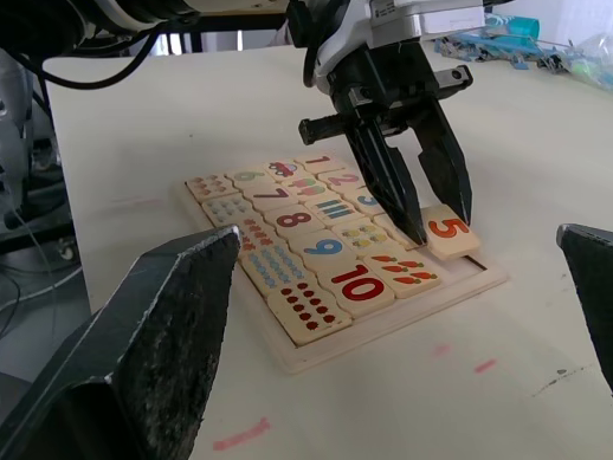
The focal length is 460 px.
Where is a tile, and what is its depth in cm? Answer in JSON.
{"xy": [305, 309], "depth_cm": 21.4}
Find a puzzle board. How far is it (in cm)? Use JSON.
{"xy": [329, 282], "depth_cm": 23.0}
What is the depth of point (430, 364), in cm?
19.1
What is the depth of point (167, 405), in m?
0.066
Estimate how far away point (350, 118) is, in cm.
24.6
